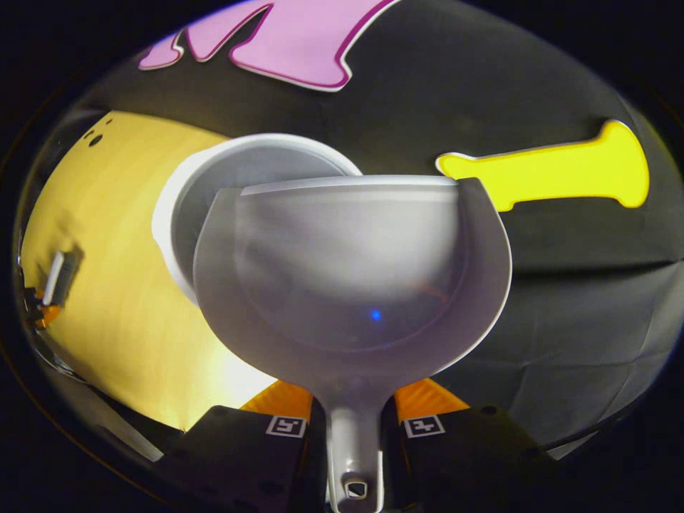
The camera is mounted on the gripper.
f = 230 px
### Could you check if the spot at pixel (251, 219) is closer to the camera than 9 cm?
No

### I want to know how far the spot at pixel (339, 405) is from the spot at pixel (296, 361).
4.9 cm

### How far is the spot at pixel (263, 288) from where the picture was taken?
16.5 cm

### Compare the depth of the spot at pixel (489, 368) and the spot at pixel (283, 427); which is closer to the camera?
The spot at pixel (283, 427)

